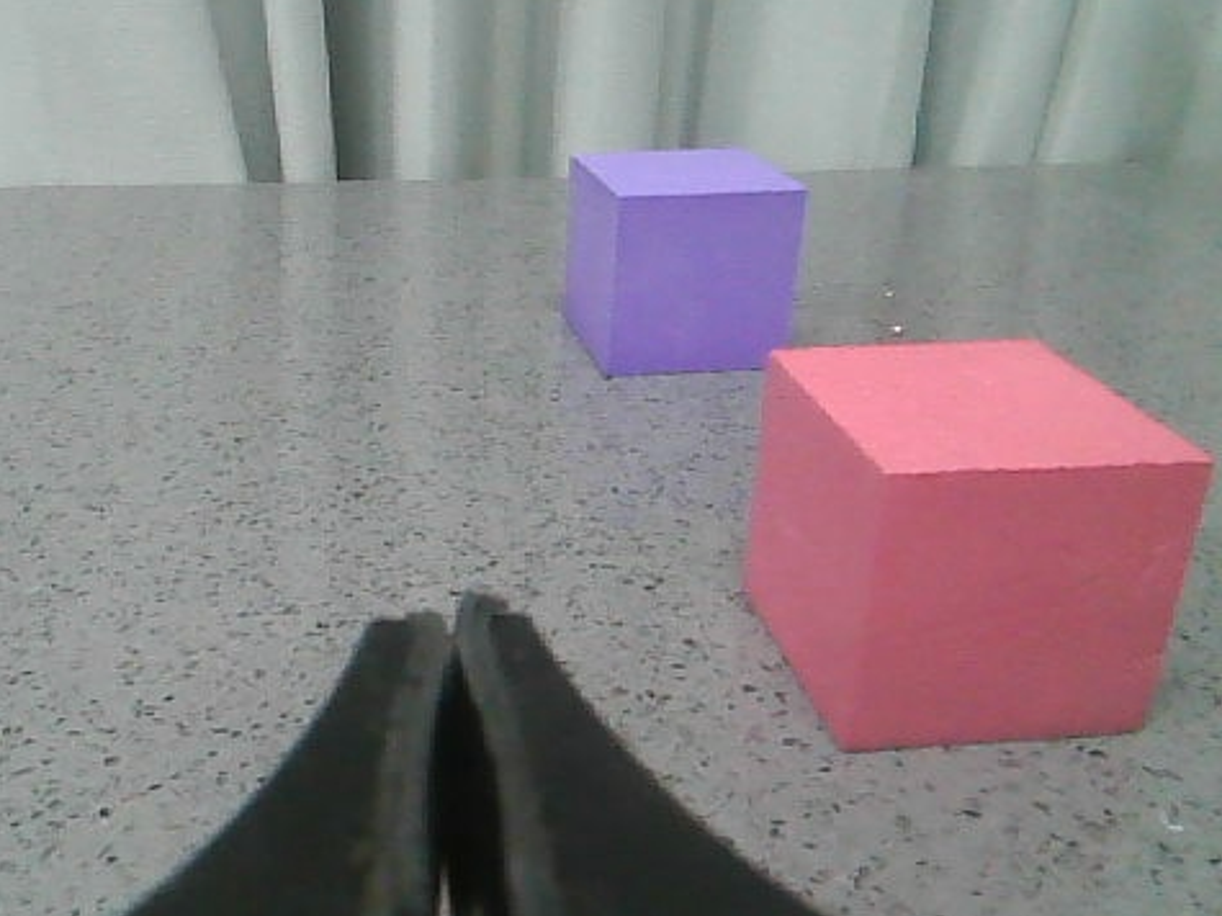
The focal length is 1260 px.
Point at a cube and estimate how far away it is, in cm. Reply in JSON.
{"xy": [976, 521], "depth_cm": 22.1}
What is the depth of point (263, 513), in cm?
32.3
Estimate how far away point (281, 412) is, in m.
0.38
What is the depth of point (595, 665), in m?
0.26
